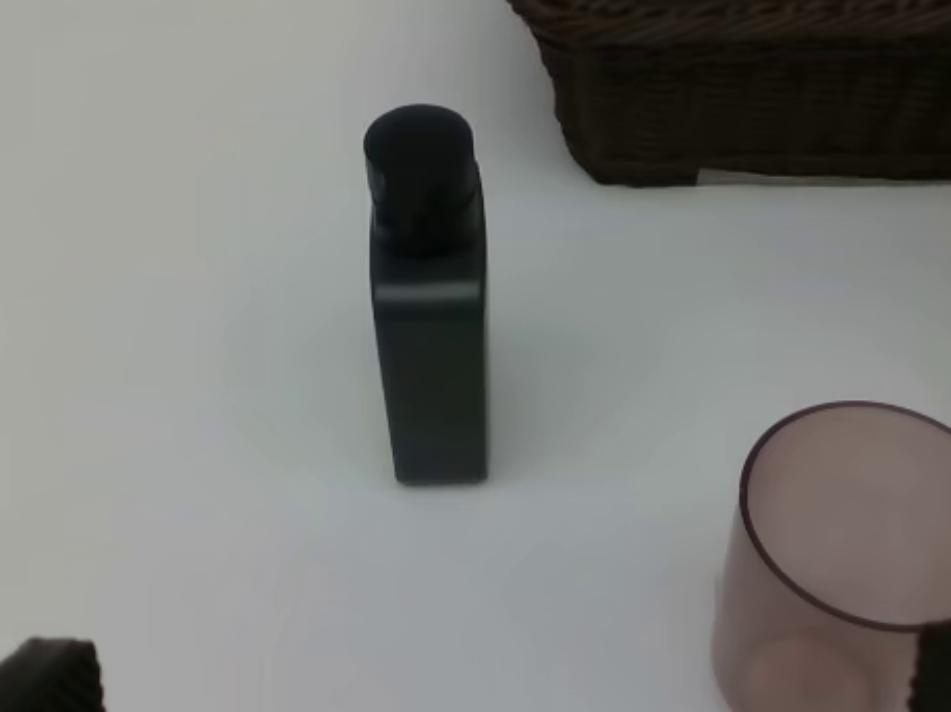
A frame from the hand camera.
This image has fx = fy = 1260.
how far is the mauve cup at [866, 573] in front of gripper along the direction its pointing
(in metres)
0.208 m

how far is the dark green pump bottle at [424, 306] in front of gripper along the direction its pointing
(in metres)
0.229 m

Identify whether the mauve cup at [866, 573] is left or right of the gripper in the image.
right

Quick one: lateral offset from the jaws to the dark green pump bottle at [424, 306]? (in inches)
0.6 in left

